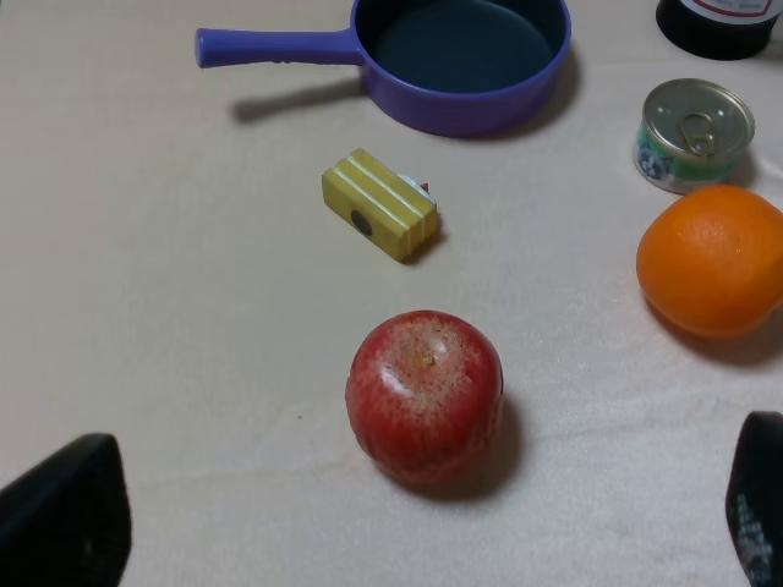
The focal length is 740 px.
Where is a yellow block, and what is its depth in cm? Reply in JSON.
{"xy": [381, 203], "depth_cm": 42.0}
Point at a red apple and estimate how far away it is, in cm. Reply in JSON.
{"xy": [425, 396], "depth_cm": 31.2}
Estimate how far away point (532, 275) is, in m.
0.426
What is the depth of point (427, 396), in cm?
31.2
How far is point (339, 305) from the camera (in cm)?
41.4
